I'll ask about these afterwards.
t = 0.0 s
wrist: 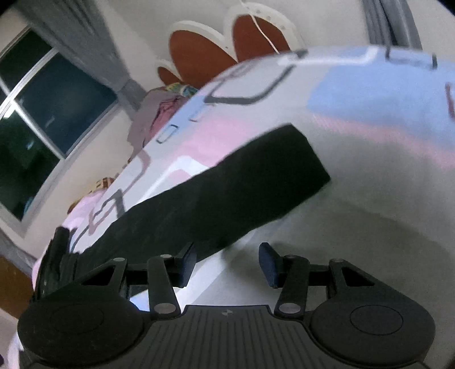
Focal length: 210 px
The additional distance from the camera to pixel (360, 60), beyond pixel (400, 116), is 106mm.
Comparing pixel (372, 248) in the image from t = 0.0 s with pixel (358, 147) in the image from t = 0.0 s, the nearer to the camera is pixel (372, 248) in the image from t = 0.0 s.
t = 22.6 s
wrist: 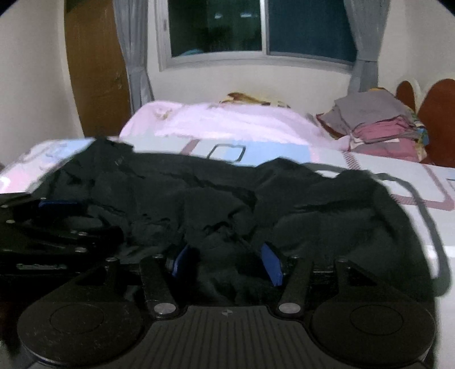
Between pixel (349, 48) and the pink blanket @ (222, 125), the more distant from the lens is pixel (349, 48).
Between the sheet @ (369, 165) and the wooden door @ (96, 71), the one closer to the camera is the sheet.
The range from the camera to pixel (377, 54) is 1064mm.
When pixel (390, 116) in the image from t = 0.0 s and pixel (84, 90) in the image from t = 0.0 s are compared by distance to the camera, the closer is pixel (390, 116) in the image from t = 0.0 s.
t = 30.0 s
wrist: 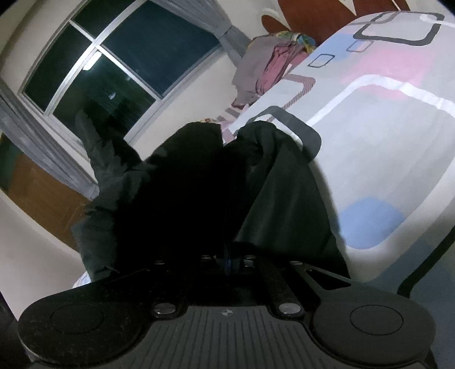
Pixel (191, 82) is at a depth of 1664mm.
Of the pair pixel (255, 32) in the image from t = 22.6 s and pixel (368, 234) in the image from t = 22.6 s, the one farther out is pixel (255, 32) in the image from t = 22.6 s.
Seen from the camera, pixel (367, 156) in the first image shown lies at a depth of 163mm.
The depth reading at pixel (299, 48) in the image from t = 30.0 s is 1031mm.
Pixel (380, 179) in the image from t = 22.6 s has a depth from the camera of 311mm.
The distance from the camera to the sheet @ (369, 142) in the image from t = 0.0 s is 170mm.
